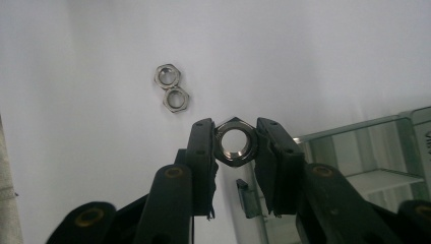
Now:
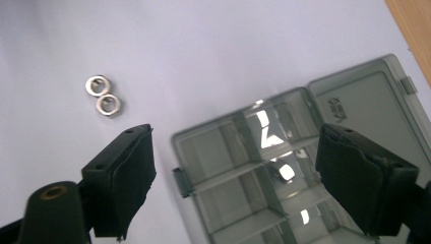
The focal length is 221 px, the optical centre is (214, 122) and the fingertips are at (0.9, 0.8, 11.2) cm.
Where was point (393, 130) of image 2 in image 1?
out of view
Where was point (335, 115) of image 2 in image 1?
[430, 152]
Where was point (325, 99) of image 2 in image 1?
[422, 131]
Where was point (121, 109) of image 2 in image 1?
[187, 106]
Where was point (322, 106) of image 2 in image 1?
[420, 141]
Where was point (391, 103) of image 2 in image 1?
out of view
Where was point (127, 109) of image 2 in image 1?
[193, 105]
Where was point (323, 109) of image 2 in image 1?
[421, 144]
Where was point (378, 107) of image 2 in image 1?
out of view
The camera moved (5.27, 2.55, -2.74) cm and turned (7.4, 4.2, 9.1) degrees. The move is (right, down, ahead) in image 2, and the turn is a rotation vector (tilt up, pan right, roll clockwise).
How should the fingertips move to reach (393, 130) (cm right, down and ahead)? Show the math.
In image 1: out of view, so can't triangulate
Estimated depth ≈ 23.4 cm
Right of the camera ≈ 19.2 cm
Down from the camera ≈ 0.9 cm
Offset = (right, down, depth) − fingertips = (19.2, 0.9, 23.4) − (0.9, 0.8, 11.2) = (18.3, 0.1, 12.2) cm
Between the fingers? no
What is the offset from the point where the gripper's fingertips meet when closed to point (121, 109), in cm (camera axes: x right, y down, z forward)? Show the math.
In image 1: (187, 106)
Lens distortion: small
Corrected for the turn = (187, 106) rotated by (-7.4, -4.2, -9.1) degrees = (170, 140)
Shift in x = 170 − 121 = 49 px
Pixels from centre = 170 − 214 = -44 px
Depth = (focal length × move right − pixels from centre × move ahead) / shift = (221 × 5.27 − (-44) × (-2.74)) / 49 = (1164.67 − 120.56) / 49 = 1044.11 / 49 = 21.3 cm
Right of the camera = (x − centre x) × depth / focal length = (121 − 214) × 21.3 / 221 = -9.0 cm
Down from the camera = (y − centre y) × depth / focal length = (109 − 122) × 21.3 / 221 = -1.3 cm
Offset = (right, down, depth) − fingertips = (-9.0, -1.3, 21.3) − (0.9, 0.8, 11.2) = (-9.9, -2.1, 10.1) cm
Between the fingers? no
